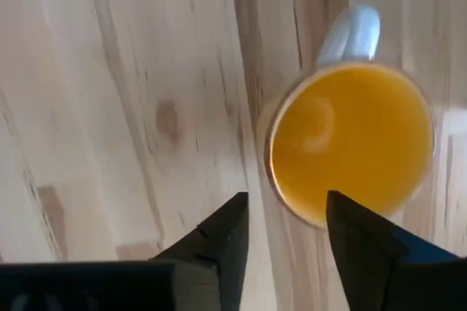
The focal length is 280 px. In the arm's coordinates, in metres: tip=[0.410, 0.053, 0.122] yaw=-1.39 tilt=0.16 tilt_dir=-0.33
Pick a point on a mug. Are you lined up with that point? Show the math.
Mug: at (312, 134)
Going straight down, the gripper lands at: (263, 145)
Error right in the image ~ 0.037 m
Error up in the image ~ 0.012 m
Image right, in the arm's axes = (cos(yaw), sin(yaw)) = (cos(-1.39), sin(-1.39)) = (0.180, -0.984)
Image up, in the arm's axes = (-sin(yaw), cos(yaw)) = (0.984, 0.180)
Move = error right * image right + error up * image up = 0.037 * (0.180, -0.984) + 0.012 * (0.984, 0.180) = (0.018, -0.034) m
New position = tip + move = (0.410, 0.053) + (0.018, -0.034) = (0.428, 0.019) m
Distance to move = sqrt(0.018**2 + (-0.034)**2) = 0.038 m
Lined up (within 0.02 m)? 0.038 >= 0.02, so no
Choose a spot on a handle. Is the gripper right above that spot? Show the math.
Handle: at (350, 42)
Going straight down, the gripper lands at: (263, 145)
Error right in the image ~ 0.038 m
Error up in the image ~ 0.067 m
Image right, in the arm's axes = (cos(yaw), sin(yaw)) = (cos(-1.39), sin(-1.39)) = (0.180, -0.984)
Image up, in the arm's axes = (-sin(yaw), cos(yaw)) = (0.984, 0.180)
Move = error right * image right + error up * image up = 0.038 * (0.180, -0.984) + 0.067 * (0.984, 0.180) = (0.073, -0.025) m
New position = tip + move = (0.410, 0.053) + (0.073, -0.025) = (0.483, 0.028) m
Distance to move = sqrt(0.073**2 + (-0.025)**2) = 0.077 m
Lined up (within 0.02 m)? 0.077 >= 0.02, so no
